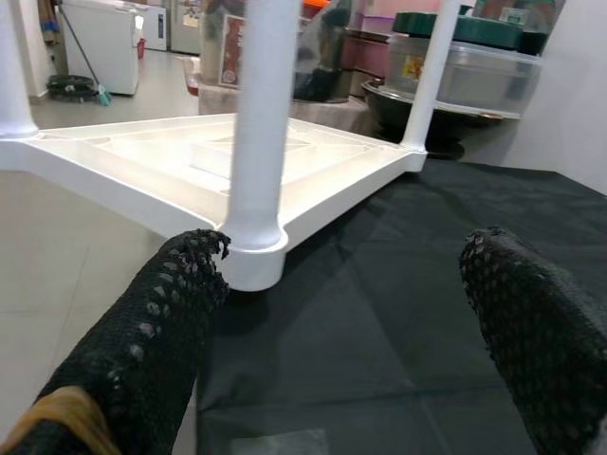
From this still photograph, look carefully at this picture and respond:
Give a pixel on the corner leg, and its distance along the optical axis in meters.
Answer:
(261, 122), 0.235 meters

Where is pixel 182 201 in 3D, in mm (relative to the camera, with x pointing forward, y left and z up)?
(300, 95, 16)

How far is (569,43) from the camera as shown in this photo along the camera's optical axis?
2.954ft

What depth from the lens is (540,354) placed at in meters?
0.07

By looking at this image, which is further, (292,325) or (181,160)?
(181,160)

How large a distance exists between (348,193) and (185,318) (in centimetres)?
36.0

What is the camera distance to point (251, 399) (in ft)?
0.78

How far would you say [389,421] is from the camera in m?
0.24

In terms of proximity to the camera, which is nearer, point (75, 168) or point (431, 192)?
point (75, 168)

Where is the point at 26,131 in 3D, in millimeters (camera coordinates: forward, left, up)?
(411, 298, 97)

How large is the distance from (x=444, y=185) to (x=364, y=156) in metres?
0.17

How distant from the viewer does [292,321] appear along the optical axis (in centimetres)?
30.6

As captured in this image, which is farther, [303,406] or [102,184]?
[102,184]

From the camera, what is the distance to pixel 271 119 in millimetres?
236

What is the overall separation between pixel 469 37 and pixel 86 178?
872 millimetres

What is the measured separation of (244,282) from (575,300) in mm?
227

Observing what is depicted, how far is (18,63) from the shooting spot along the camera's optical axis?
39.6 cm

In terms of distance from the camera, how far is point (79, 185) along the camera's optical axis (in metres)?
0.36
